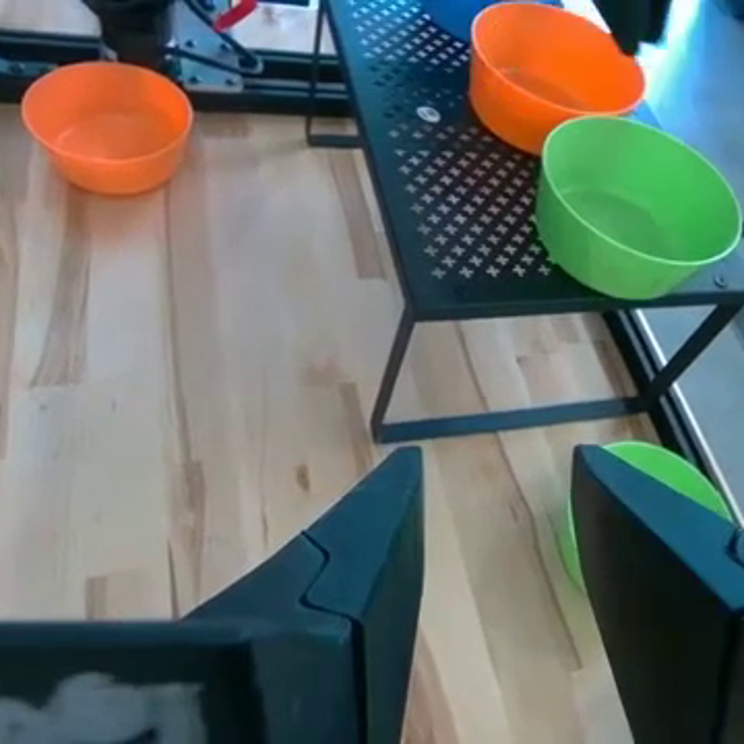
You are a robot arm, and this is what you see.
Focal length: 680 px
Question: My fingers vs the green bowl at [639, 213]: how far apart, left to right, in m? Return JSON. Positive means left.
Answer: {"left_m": -0.108}

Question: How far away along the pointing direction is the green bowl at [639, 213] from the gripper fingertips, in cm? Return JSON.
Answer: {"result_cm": 33.5}

